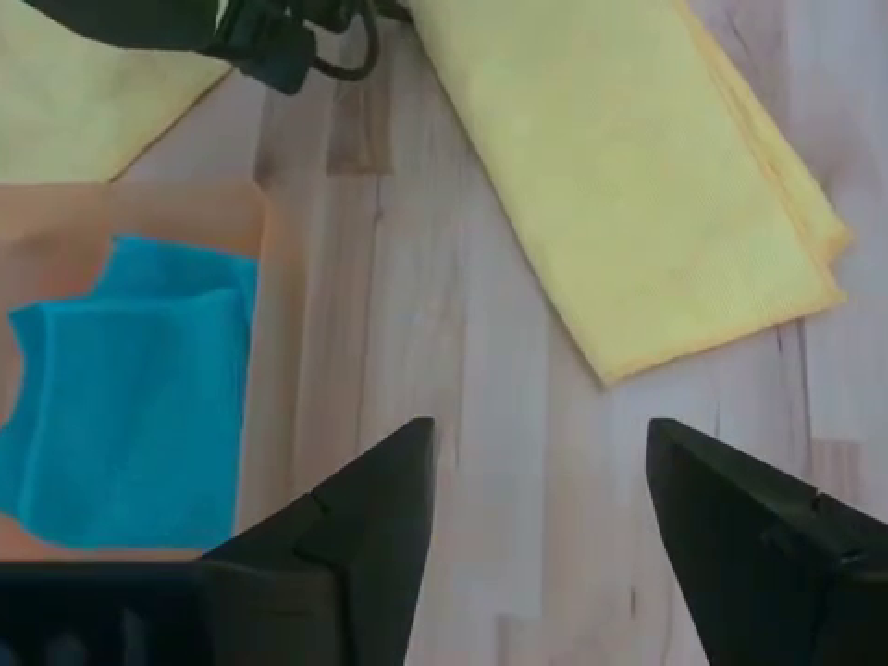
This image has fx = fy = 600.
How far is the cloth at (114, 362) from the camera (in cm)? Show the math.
Physical size ≈ 16.0 cm
Opposite edges: (97, 547), (126, 239)
Size in pixels = √((126 − 97)² + (547 − 239)²) = 309 px
Distance from the camera = focal length × physical size ÷ size in pixels = 600 × 16.0 ÷ 309 = 31.1 cm
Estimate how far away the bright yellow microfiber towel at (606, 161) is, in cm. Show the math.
Physical size ≈ 15.2 cm
Opposite edges: (507, 210), (750, 91)
Size in pixels = √((750 − 507)² + (210 − 91)²) = 271 px
Distance from the camera = focal length × physical size ÷ size in pixels = 600 × 15.2 ÷ 271 = 33.7 cm
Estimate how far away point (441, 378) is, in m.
0.319
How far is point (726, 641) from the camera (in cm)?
7.9
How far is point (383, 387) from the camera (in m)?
0.320
